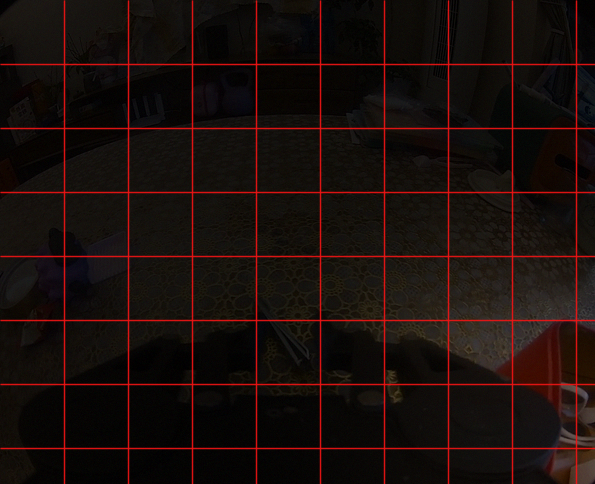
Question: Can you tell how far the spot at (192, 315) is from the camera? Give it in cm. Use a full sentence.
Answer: Measured from the camera, the spot at (192, 315) is 17.7 cm away.

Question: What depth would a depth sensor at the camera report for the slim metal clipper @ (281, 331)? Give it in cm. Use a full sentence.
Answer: The distance between the lens and the slim metal clipper @ (281, 331) is 15.7 cm.

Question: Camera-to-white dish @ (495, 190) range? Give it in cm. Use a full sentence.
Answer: Relative to the camera, the white dish @ (495, 190) sits at a depth of 28.6 cm.

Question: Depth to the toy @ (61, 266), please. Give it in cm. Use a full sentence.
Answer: Judging by eye, the toy @ (61, 266) is 15.7 cm from the camera.

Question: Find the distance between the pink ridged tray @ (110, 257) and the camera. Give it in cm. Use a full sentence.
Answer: Seen from the camera, the pink ridged tray @ (110, 257) lies at a depth of 20.9 cm.

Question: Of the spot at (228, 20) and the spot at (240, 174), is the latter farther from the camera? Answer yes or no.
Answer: no

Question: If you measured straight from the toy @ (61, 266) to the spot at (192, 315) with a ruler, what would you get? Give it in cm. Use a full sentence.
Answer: The segment joining the toy @ (61, 266) and the spot at (192, 315) has a length of 11.4 cm.

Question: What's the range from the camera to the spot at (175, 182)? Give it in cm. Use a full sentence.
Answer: Relative to the camera, the spot at (175, 182) sits at a depth of 29.2 cm.

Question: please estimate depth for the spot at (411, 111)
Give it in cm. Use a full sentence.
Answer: From the lens, the spot at (411, 111) is about 32.5 cm away.

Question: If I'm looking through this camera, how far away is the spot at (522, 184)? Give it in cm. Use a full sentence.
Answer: The estimated depth of the spot at (522, 184) from the camera is 27.3 cm.

